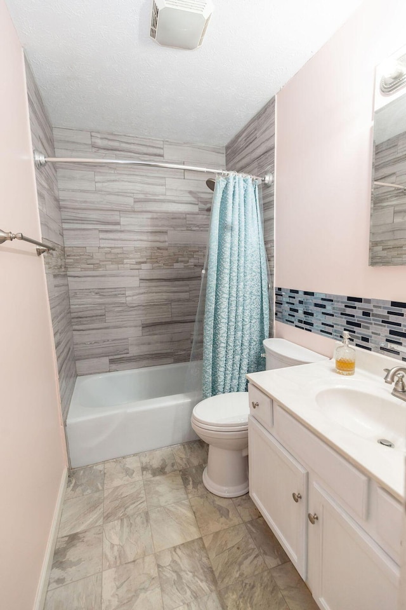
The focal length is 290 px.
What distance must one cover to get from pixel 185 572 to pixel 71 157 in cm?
276

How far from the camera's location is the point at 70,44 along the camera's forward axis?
1413 mm

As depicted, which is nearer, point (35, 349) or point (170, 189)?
point (35, 349)

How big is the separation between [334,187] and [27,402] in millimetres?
1730

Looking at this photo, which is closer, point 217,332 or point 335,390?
point 335,390

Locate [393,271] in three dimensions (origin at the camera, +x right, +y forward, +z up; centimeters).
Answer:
(79, 119, 14)

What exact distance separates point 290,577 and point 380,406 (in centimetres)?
84

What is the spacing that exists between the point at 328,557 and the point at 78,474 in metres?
1.55

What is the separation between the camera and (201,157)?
2592 millimetres

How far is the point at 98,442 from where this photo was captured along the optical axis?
1.91 meters

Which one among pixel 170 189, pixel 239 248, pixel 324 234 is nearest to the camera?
pixel 324 234

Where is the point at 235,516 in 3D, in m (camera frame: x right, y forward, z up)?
(0.17, 1.50, -1.11)

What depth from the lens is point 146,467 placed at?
1.88 meters

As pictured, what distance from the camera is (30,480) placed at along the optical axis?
45.1 inches

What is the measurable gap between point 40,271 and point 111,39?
3.91ft

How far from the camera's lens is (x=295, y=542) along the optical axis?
105cm

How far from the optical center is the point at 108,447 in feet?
6.37

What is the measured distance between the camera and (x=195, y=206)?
265 cm

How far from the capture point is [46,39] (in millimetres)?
1374

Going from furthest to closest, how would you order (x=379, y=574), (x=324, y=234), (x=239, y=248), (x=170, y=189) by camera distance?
(x=170, y=189) → (x=239, y=248) → (x=324, y=234) → (x=379, y=574)

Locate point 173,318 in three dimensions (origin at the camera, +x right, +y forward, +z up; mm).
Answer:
(-280, 2711, -130)

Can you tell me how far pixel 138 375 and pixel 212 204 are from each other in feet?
5.40

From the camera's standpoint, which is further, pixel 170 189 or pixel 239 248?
pixel 170 189
